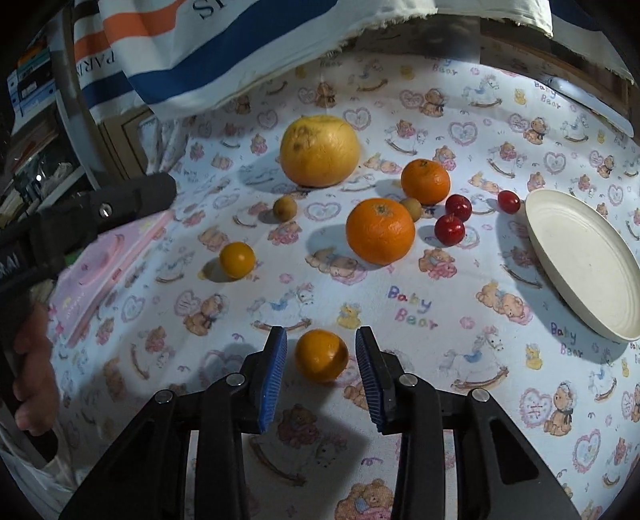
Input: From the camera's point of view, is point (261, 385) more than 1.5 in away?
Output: Yep.
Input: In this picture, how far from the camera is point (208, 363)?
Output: 5.7 in.
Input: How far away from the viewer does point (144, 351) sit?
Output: 6.1 in.
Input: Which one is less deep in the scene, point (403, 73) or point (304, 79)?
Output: Point (403, 73).
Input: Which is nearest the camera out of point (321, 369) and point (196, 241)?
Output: Point (321, 369).
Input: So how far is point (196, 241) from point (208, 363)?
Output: 5.6 in.
